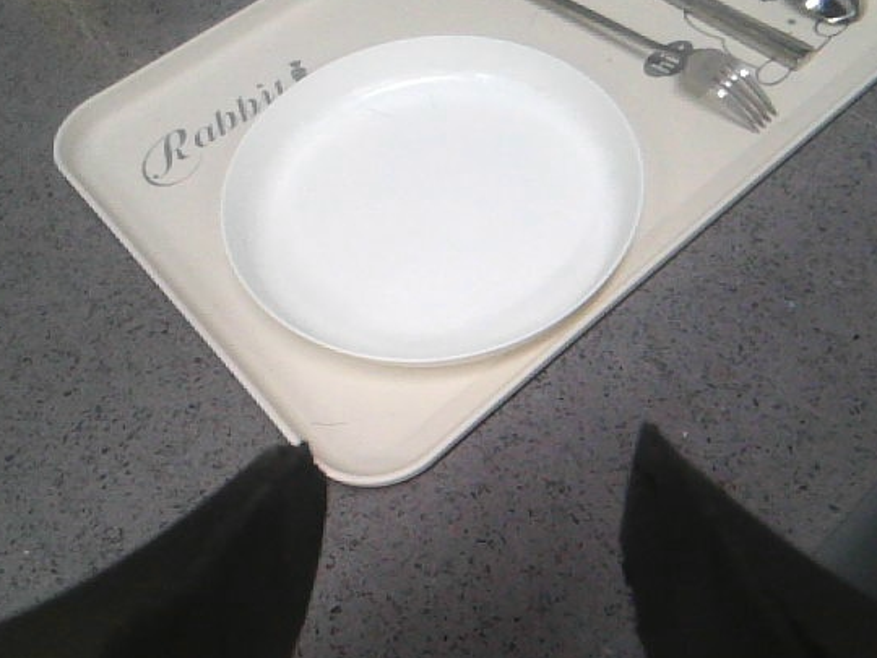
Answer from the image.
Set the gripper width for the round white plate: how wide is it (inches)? 7.2 inches.
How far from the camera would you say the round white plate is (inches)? 14.3 inches.
